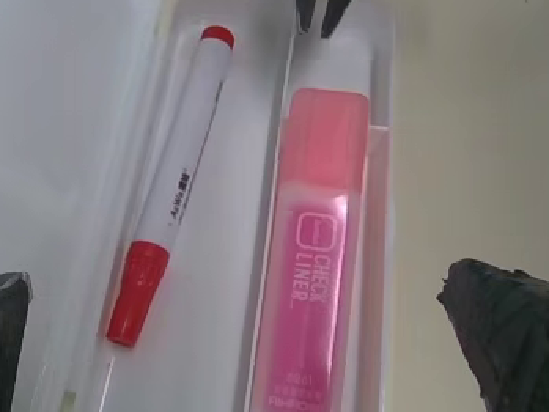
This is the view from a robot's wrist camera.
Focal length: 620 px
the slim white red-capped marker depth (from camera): 21 cm
